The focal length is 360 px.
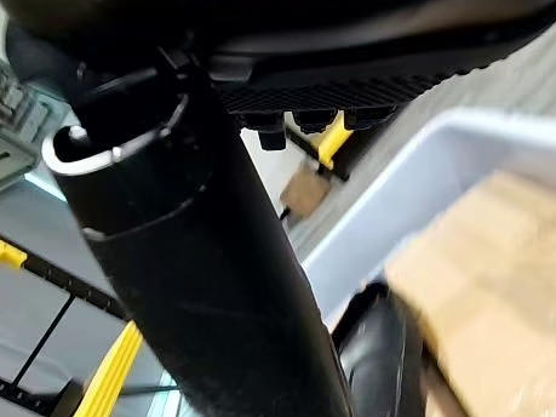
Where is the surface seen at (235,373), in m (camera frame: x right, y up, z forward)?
(-0.007, -0.029, 0.064)

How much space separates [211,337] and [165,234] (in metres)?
0.020

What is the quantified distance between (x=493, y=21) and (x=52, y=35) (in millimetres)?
61

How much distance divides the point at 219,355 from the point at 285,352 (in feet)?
0.037

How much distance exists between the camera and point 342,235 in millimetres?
494

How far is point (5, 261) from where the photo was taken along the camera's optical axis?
88.7cm

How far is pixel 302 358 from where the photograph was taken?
67mm

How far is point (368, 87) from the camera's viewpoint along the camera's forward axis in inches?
2.60

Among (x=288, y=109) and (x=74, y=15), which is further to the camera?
(x=288, y=109)

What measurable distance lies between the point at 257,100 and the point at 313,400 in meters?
0.057

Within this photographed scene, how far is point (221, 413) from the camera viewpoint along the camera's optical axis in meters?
0.068

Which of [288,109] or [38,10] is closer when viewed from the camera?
[38,10]

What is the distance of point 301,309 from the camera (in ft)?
0.220

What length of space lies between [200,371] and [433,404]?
32.0 cm

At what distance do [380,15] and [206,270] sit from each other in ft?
0.144

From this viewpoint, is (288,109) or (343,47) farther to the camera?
(288,109)

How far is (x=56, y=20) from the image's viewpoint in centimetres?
4.7

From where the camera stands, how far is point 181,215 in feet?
0.175

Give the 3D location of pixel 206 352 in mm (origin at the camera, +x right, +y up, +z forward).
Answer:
(-12, -25, 62)

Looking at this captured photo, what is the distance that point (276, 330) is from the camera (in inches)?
2.49

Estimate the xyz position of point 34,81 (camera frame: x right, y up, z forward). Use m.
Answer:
(-0.034, 0.018, 0.050)
